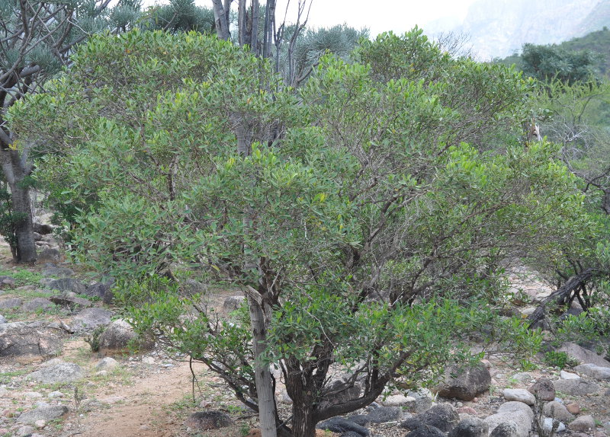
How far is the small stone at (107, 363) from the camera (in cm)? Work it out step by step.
Edge pixels: (96, 365), (119, 365)
Physical span ≈ 38.2 cm
Span in pixels = 119 - 96 = 23 px
Focal length ≈ 550 px
Depth = focal length · physical span / span in pixels = 550 · 38.2 / 23 = 913.5 cm
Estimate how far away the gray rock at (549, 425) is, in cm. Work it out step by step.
Edge pixels: (542, 425), (565, 425)
Physical span ≈ 31.9 cm
Span in pixels = 565 - 542 = 23 px
Depth = focal length · physical span / span in pixels = 550 · 31.9 / 23 = 762.8 cm
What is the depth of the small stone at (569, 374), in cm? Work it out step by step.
Edge pixels: (559, 373), (580, 378)
Physical span ≈ 37.3 cm
Span in pixels = √((580 - 559)² + (378 - 373)²) = 22 px
Depth = focal length · physical span / span in pixels = 550 · 37.3 / 22 = 932.5 cm
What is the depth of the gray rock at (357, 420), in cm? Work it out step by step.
Edge pixels: (348, 416), (368, 425)
Physical span ≈ 30.8 cm
Span in pixels = √((368 - 348)² + (425 - 416)²) = 22 px
Depth = focal length · physical span / span in pixels = 550 · 30.8 / 22 = 770.0 cm
